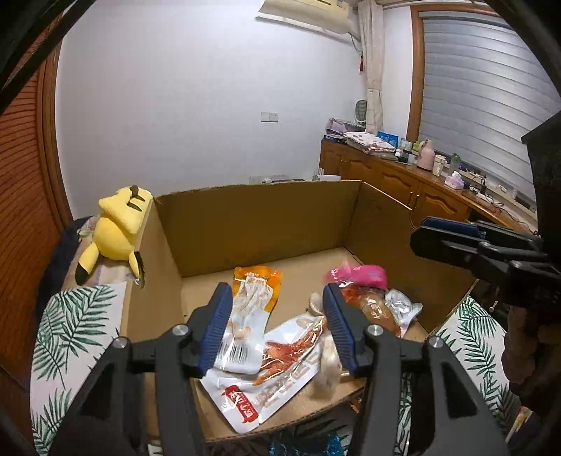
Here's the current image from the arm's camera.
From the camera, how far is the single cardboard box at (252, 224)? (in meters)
Approx. 0.283 m

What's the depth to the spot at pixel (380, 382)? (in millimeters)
Approx. 49 mm

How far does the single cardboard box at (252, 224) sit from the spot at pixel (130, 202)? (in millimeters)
Approx. 713 mm

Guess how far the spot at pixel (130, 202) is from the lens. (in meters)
Approx. 0.707 m

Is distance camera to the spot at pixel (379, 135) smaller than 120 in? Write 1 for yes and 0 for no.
1

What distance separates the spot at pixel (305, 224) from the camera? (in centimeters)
Approx. 31.8 cm

